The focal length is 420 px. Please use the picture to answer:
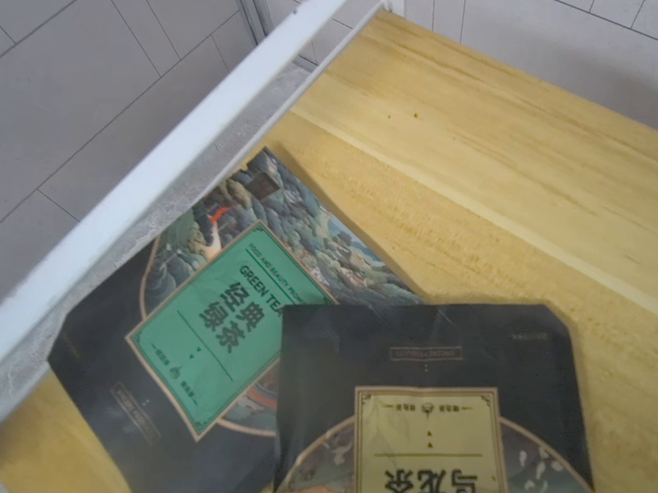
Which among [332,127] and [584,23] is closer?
[332,127]

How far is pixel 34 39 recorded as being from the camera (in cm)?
52.3

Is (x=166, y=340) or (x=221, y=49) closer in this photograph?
(x=166, y=340)

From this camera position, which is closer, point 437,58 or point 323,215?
point 323,215

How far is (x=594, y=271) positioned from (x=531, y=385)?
0.040 metres

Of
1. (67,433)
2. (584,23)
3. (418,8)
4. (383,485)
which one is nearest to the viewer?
(383,485)

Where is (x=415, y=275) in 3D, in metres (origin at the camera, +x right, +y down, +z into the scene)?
(0.027, 0.009, 0.124)

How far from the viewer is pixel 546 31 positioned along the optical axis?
384 mm

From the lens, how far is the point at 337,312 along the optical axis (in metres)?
0.117

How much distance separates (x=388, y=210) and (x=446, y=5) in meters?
0.400

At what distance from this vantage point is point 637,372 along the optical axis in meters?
0.098

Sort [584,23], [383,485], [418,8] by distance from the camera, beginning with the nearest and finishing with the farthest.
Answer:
[383,485]
[584,23]
[418,8]

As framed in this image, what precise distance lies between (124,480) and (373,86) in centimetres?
14.1

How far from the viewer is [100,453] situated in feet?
0.397

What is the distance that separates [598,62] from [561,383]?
0.382 meters

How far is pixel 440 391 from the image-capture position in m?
0.103

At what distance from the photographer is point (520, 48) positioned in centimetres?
41.5

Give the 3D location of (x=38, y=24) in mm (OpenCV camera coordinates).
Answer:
(-304, -219, 517)

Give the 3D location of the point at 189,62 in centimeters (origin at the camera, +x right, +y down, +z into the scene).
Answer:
(-19.3, -24.3, 65.6)

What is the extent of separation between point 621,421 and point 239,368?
0.337 feet

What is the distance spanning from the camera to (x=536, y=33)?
1.288 ft

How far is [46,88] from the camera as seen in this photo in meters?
0.551

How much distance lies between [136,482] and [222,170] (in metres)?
0.092
